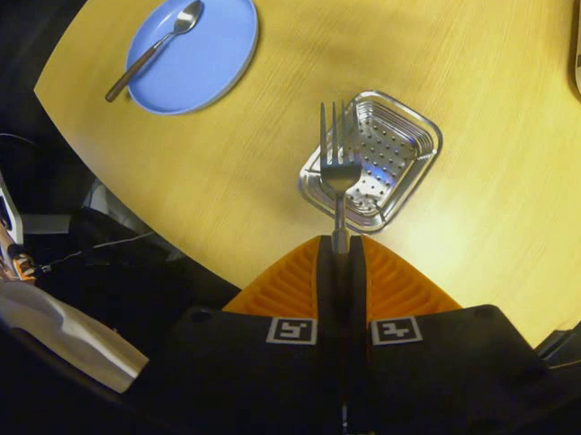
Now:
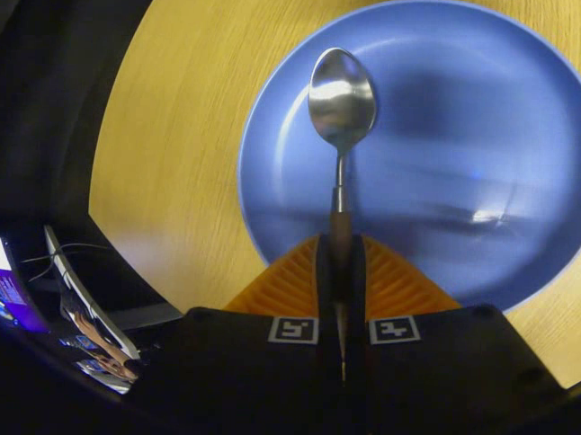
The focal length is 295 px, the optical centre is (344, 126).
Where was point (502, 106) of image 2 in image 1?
[230, 28]
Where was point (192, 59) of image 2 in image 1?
[133, 1]
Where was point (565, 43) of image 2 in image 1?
[279, 6]
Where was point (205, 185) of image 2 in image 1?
[116, 60]
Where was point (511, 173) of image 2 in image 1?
[221, 53]
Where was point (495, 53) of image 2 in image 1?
[238, 8]
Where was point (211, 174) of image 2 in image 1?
[121, 55]
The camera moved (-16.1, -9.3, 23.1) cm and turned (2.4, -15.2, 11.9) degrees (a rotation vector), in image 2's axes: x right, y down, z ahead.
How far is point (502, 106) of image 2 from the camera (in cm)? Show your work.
In image 1: (230, 28)
Lens distortion: too large to triangulate
Estimated depth ≈ 14.3 cm
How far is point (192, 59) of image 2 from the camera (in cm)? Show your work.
In image 1: (133, 1)
Lens distortion: too large to triangulate
Estimated depth ≈ 25.8 cm
